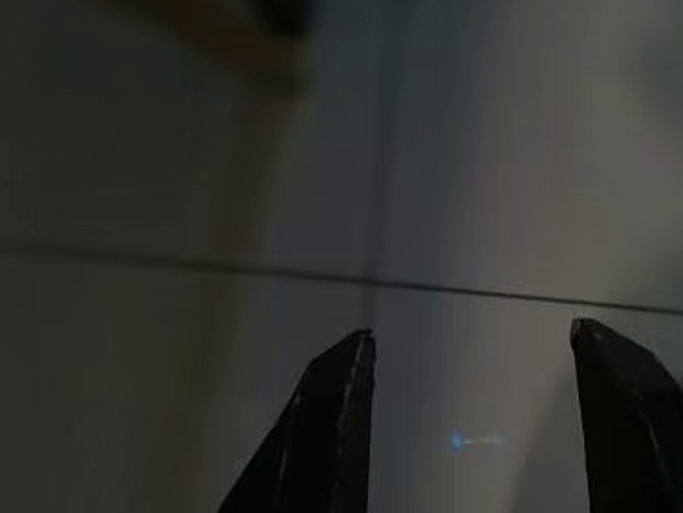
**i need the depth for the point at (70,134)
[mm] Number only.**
878

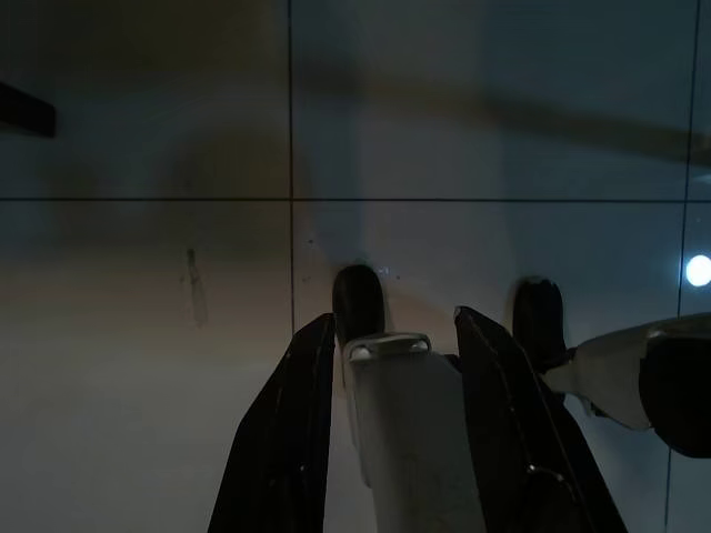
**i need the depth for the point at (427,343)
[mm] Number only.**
326

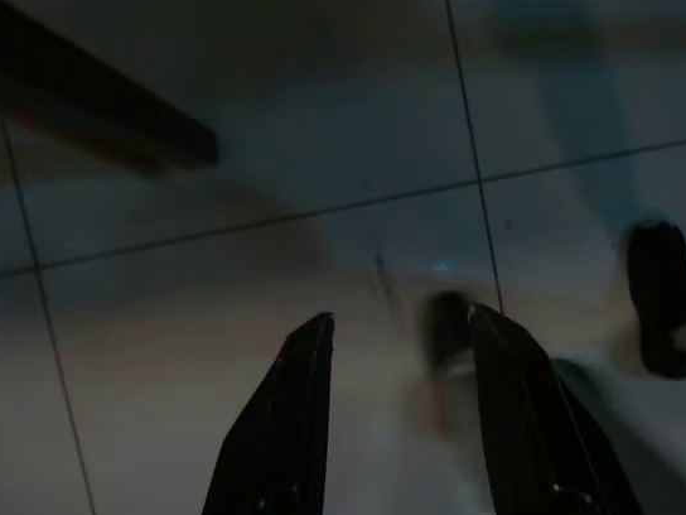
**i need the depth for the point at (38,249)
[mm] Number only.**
703

